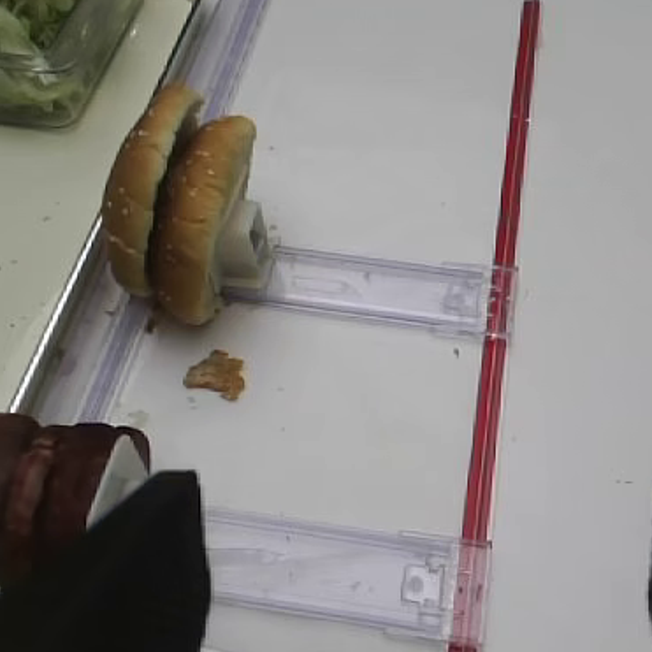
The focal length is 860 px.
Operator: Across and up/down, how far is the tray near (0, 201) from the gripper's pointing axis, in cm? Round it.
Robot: Left: 21 centimeters, down: 4 centimeters
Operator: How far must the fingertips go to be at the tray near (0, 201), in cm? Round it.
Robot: 38 centimeters
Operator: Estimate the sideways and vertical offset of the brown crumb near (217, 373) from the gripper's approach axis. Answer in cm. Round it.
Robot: Left: 9 centimeters, down: 9 centimeters
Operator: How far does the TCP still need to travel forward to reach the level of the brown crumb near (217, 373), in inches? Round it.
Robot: 9 inches
